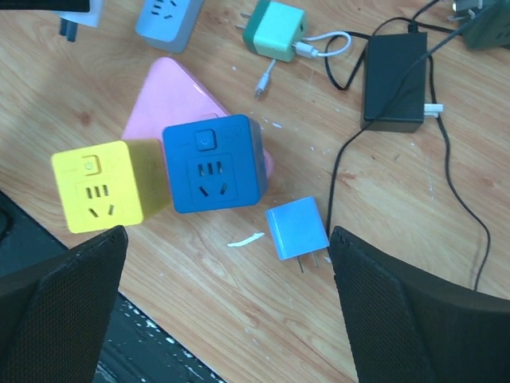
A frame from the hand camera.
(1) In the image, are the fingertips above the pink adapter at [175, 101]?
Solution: no
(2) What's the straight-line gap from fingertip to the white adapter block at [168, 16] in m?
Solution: 0.252 m
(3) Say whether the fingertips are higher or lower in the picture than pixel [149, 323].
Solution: higher
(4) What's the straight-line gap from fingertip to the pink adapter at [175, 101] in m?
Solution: 0.171 m
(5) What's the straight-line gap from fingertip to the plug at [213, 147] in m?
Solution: 0.085 m
